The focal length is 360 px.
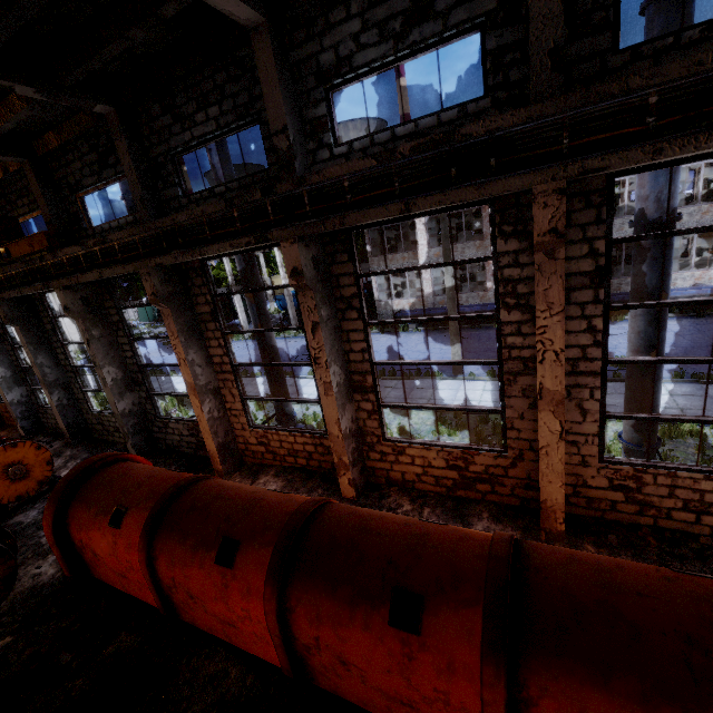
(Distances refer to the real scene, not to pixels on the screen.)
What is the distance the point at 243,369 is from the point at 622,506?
21381 millimetres

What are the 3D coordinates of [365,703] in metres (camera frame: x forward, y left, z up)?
(4.85, -0.13, -4.72)

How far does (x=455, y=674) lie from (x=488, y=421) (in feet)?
29.6

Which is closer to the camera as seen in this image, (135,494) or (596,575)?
(596,575)

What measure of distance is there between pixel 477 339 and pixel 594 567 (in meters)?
18.2

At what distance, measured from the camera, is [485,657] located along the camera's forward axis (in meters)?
3.79

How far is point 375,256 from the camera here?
1099 inches

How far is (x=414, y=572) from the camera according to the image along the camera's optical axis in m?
4.52

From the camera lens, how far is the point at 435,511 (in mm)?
8250

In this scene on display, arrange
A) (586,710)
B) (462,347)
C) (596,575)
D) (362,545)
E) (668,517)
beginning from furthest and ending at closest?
(462,347), (668,517), (362,545), (596,575), (586,710)

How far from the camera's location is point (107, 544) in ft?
23.2

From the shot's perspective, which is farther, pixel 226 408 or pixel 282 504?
pixel 226 408

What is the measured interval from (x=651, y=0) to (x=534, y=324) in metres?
4.98

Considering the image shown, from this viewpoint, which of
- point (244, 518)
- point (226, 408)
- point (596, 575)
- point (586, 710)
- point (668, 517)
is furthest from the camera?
point (226, 408)

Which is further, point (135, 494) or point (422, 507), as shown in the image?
point (422, 507)

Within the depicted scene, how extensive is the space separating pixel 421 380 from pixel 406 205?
1173 centimetres

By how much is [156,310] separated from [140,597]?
58899mm

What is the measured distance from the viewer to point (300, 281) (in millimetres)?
7188

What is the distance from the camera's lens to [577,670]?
3488 mm

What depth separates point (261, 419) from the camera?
48.0 feet

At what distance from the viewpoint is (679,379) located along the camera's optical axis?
12.6 metres

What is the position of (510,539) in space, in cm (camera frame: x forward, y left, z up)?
(469, -203, -241)

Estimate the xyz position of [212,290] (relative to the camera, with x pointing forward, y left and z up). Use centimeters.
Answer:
(977, 396, 182)
